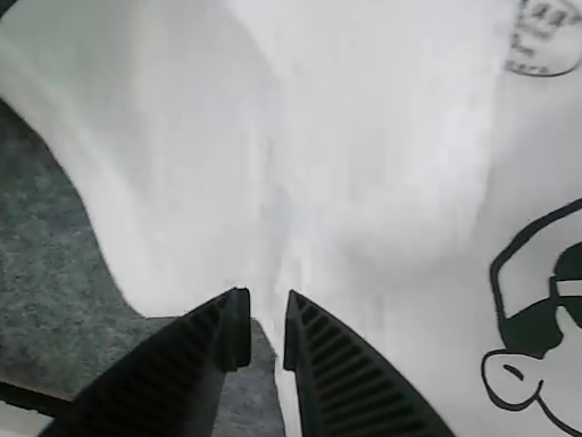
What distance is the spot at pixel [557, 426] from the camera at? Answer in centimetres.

It's about 23.8 cm away.

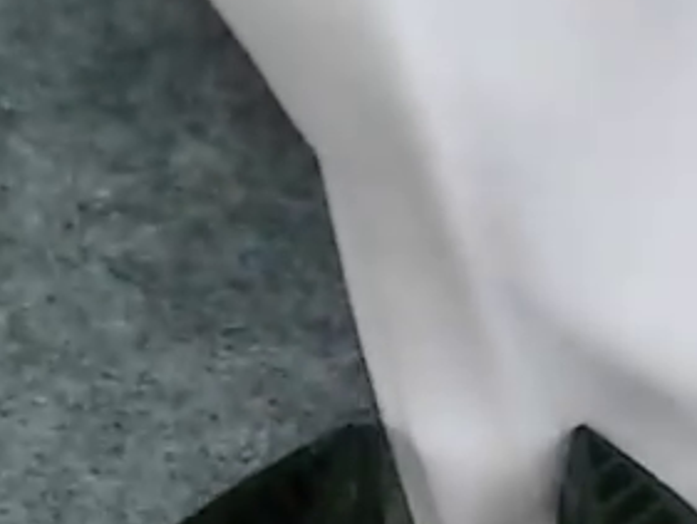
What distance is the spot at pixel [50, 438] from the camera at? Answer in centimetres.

It's about 13.0 cm away.

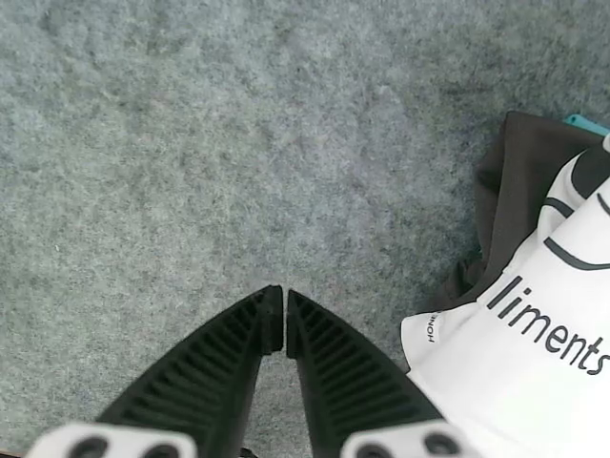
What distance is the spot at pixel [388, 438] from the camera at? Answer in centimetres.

It's about 7.5 cm away.

